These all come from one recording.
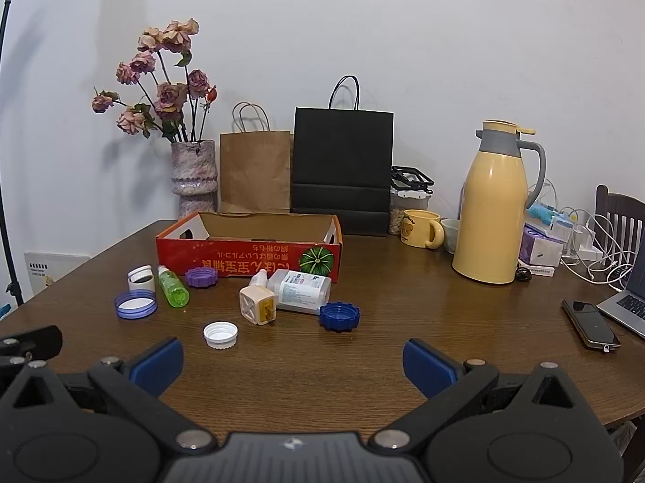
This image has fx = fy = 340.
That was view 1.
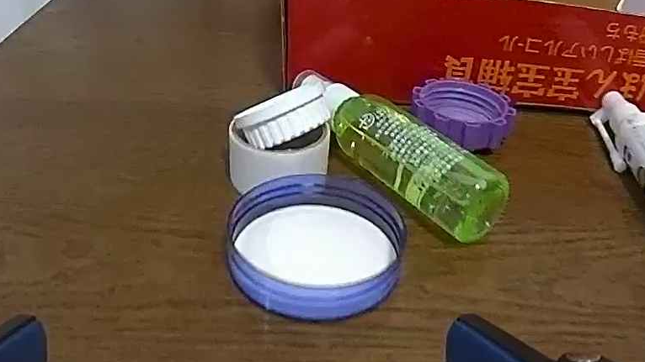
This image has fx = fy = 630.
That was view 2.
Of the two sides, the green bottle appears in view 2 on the right.
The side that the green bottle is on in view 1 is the left.
